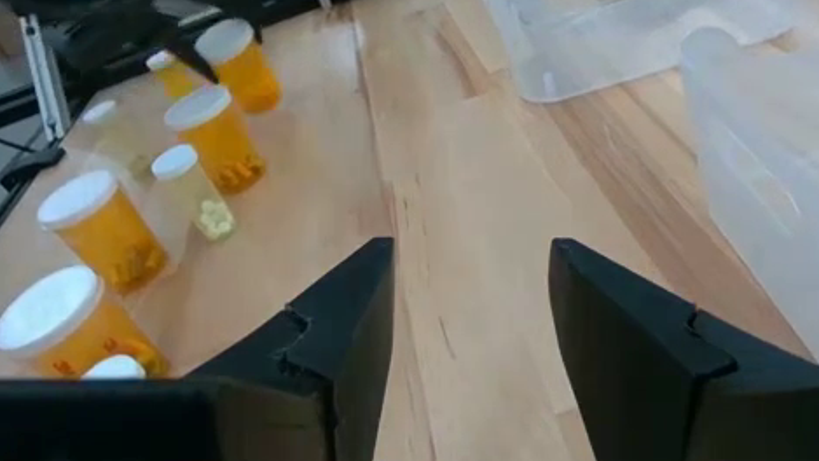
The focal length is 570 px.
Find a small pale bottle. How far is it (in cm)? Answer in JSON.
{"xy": [191, 191], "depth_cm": 34.2}
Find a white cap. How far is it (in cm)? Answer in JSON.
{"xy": [51, 308], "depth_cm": 24.3}
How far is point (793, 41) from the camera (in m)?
0.341
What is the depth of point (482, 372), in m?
0.230
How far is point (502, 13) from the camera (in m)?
0.341
